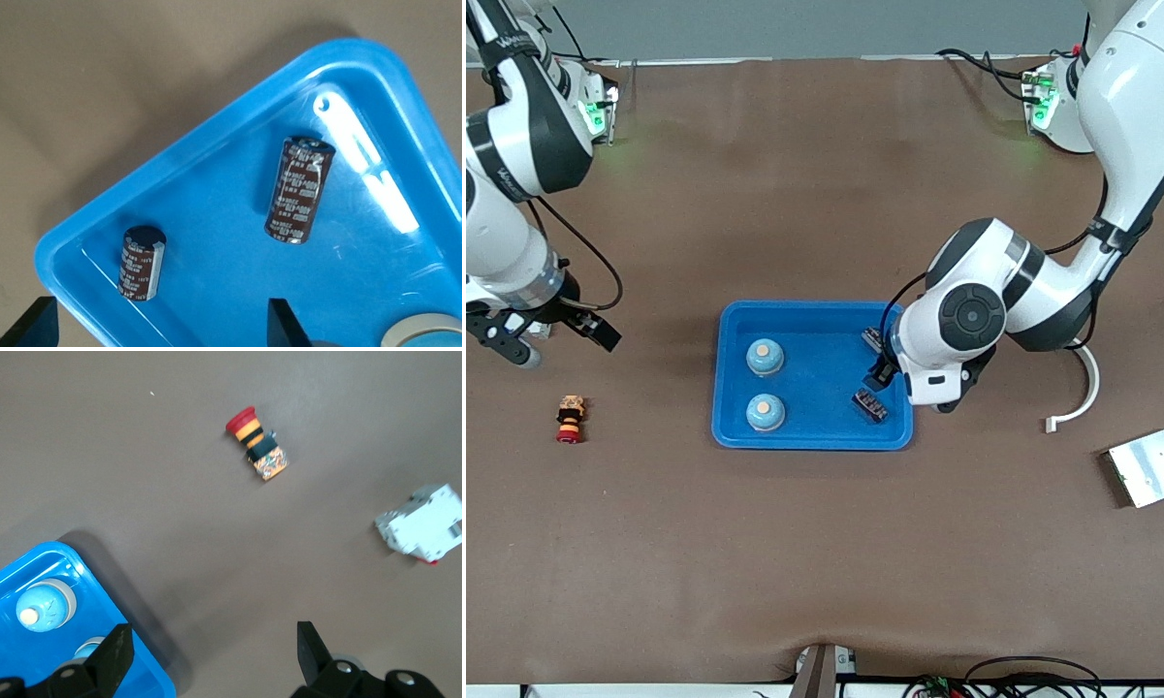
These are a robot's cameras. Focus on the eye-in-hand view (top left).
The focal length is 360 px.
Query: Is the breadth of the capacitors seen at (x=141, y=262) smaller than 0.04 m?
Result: Yes.
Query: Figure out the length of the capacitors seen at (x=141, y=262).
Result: 0.052 m.
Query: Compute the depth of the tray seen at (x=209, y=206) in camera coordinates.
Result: 0.247 m.
